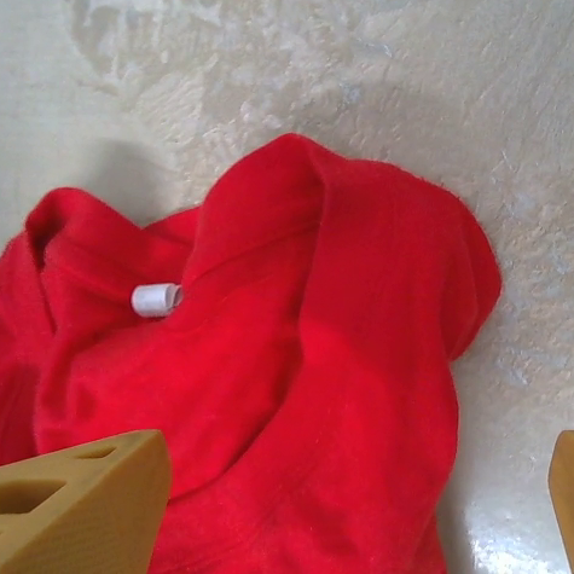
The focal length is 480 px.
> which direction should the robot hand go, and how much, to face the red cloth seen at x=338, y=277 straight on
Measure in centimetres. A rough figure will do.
left 1 centimeter, up 2 centimeters
